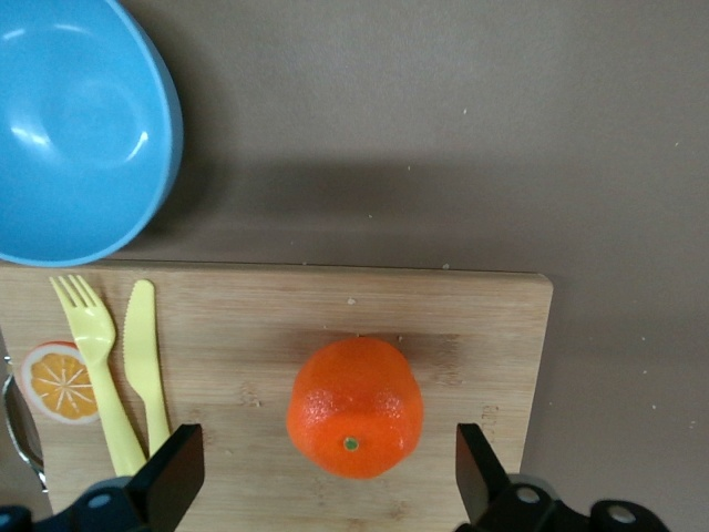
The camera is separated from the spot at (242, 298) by 25 cm.
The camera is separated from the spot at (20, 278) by 25 cm.
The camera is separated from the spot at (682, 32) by 21 cm.
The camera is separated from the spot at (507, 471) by 29 cm.
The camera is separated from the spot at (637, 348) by 27 cm.
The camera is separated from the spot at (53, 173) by 23 cm.
